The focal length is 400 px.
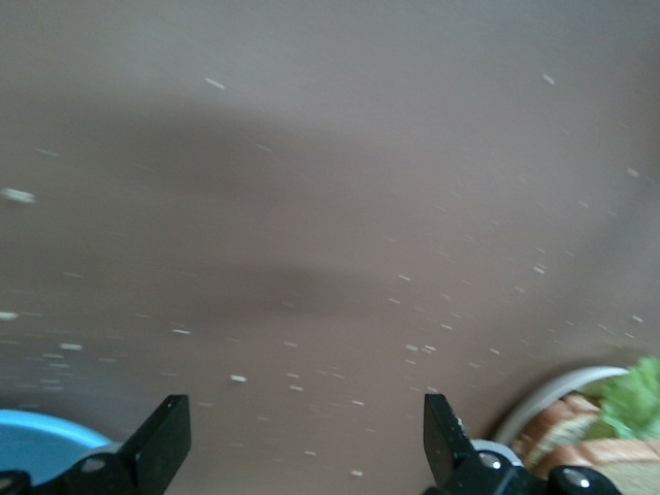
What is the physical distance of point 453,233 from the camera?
0.921 feet

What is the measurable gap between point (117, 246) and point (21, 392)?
0.355ft

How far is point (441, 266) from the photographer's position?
28.8cm

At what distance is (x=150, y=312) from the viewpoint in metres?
0.241

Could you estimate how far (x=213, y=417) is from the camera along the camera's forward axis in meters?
0.279

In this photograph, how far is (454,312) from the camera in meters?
0.306

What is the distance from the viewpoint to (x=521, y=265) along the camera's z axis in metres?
0.308

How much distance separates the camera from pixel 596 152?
291 millimetres

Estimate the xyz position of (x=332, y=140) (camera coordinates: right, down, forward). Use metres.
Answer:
(-0.001, -0.066, 0.236)

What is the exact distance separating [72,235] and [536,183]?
0.980ft

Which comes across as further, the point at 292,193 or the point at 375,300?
the point at 375,300

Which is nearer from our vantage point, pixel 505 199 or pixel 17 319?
pixel 17 319

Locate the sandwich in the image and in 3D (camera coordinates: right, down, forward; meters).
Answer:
[576, 432], at (0.207, 0.154, 0.336)

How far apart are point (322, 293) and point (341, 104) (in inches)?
4.72

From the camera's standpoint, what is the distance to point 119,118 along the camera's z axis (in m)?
0.202

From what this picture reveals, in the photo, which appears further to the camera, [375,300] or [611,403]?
[611,403]

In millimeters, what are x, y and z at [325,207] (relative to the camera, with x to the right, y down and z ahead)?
(-5, -27, 249)

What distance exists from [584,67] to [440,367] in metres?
0.238
